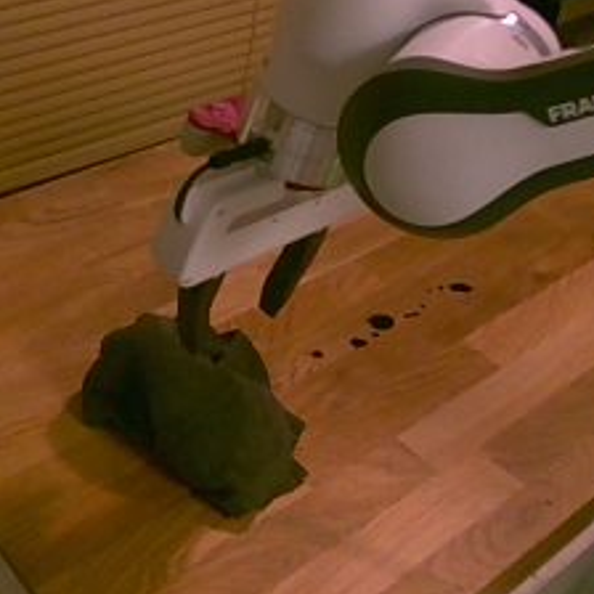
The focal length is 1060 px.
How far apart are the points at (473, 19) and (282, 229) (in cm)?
20.5
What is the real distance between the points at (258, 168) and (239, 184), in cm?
2.5
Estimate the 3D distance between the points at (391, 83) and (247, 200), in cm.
15.9
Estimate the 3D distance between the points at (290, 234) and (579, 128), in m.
0.272
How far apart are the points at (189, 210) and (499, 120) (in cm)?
21.7
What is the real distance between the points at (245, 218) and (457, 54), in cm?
19.4
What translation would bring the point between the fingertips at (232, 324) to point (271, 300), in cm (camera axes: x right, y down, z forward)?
3.2, -1.6, 2.0
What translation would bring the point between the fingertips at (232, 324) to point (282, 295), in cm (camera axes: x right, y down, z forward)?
4.0, -2.2, 0.9
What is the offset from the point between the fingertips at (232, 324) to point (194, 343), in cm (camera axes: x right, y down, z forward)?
-2.8, 0.8, -4.1
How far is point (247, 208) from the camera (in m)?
0.683
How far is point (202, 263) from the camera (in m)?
0.687
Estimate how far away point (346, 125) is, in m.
0.573
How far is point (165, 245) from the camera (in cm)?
68.7
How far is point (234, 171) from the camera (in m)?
0.672
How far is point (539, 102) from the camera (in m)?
0.511
